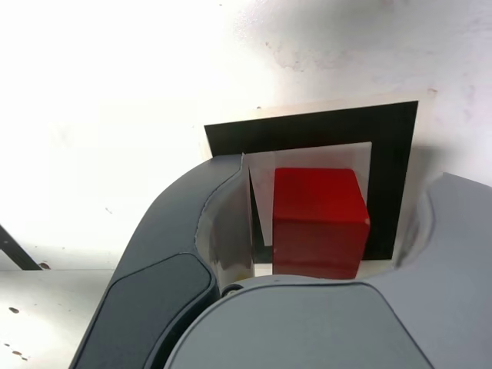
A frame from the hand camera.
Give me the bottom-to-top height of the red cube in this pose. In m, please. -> about 0.043 meters
